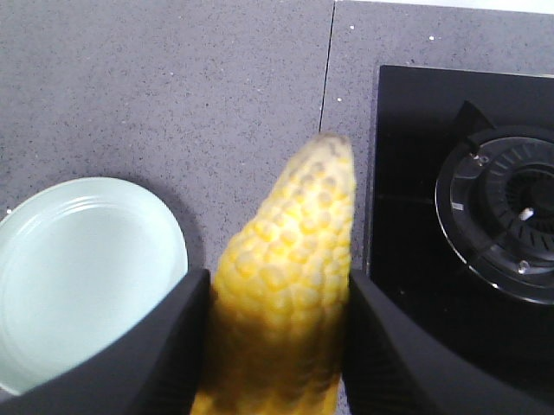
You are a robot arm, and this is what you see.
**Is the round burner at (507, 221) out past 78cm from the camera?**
No

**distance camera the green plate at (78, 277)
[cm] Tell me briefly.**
The green plate at (78, 277) appears at a camera distance of 39.6cm.

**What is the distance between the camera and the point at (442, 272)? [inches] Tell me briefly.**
From where the picture was taken, the point at (442, 272) is about 15.4in away.

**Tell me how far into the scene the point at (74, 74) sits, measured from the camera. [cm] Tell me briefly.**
In camera coordinates, the point at (74, 74) has a depth of 52.0cm.

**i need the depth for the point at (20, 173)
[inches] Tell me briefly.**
The range from the camera to the point at (20, 173) is 18.1in.

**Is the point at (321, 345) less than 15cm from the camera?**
Yes

